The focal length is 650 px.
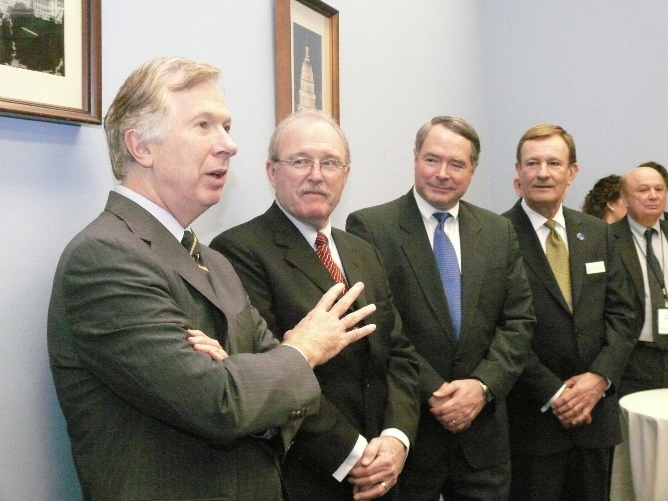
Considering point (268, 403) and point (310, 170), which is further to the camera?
point (310, 170)

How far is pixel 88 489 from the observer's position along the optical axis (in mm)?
1278

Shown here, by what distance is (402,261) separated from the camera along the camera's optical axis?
7.80ft

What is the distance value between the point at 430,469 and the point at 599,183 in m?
2.67

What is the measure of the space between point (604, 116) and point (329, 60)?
8.69 ft

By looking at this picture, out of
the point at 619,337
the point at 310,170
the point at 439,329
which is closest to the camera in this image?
the point at 310,170

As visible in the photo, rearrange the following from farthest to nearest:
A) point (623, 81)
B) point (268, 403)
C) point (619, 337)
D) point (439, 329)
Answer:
point (623, 81) > point (619, 337) > point (439, 329) > point (268, 403)

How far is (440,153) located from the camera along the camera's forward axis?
98.0 inches

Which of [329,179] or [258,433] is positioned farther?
[329,179]

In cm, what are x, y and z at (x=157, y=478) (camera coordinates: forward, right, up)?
(125, -34, -44)

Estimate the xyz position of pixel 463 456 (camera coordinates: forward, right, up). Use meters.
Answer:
(2.27, 0.46, -0.72)

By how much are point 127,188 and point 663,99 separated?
403cm

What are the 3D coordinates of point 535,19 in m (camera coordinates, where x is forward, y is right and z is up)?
(4.69, 1.46, 1.67)

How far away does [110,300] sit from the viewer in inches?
46.2

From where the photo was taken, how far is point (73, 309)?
47.3 inches

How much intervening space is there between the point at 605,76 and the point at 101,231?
417cm

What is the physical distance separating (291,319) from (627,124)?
353 cm

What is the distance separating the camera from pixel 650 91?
4.37 meters

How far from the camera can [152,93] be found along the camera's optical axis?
4.60ft

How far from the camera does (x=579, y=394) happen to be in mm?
2658

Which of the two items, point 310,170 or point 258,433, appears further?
point 310,170

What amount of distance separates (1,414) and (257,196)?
46.0 inches

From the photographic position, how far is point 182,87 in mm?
1437
